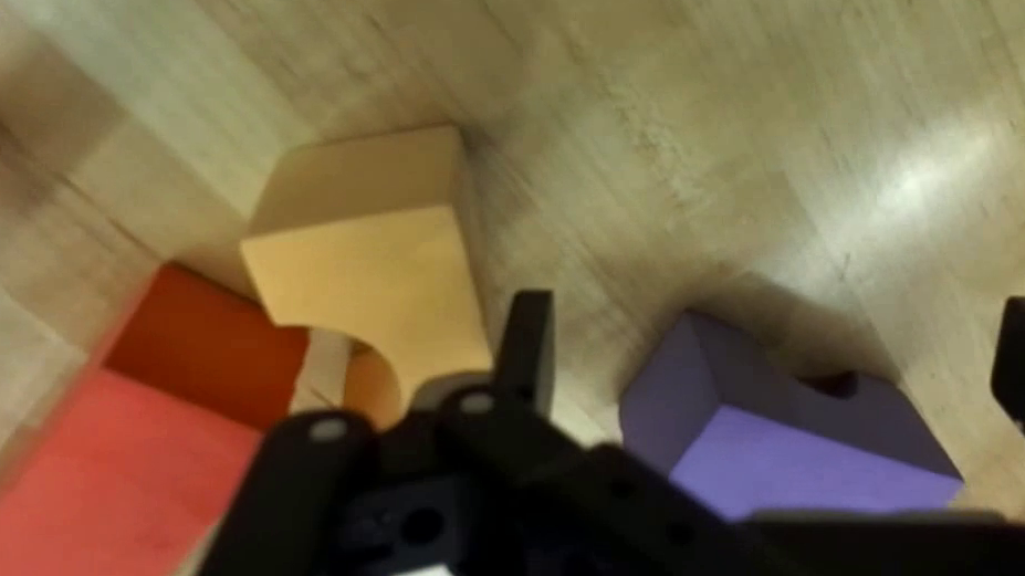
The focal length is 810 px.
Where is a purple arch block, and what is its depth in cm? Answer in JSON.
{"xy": [806, 465], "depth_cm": 19.0}
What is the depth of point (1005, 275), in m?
0.221
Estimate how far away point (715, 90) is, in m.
0.179
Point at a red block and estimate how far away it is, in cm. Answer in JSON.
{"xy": [111, 511], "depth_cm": 16.4}
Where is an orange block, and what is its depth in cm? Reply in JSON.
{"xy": [386, 278], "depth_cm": 14.7}
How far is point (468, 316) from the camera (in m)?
0.154
